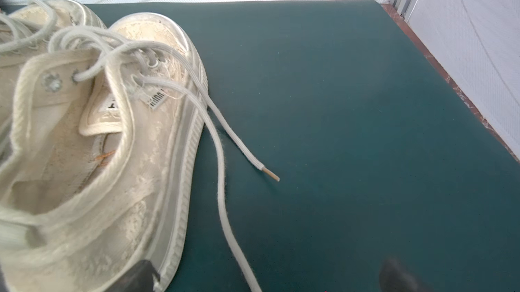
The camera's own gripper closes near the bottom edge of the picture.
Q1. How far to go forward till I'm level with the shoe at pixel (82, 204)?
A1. 1.8 cm

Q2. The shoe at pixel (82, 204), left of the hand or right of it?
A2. Left

